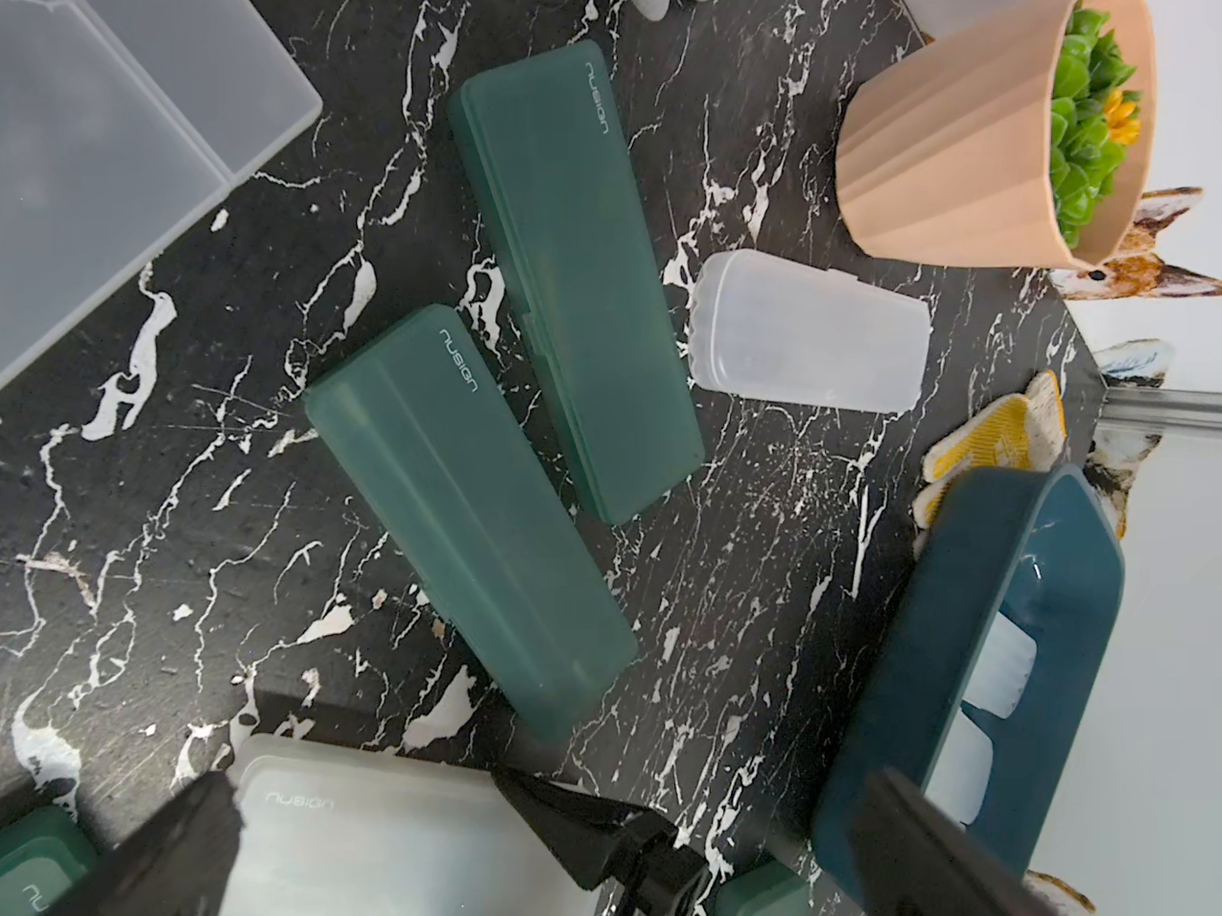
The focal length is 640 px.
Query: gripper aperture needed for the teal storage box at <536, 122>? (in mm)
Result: Roughly 73 mm.
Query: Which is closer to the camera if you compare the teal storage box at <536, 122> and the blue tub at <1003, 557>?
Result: Pretty sure it's the teal storage box.
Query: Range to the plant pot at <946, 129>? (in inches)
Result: That's 13.2 in.
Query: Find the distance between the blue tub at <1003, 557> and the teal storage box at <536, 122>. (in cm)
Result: That's roughly 42.4 cm.
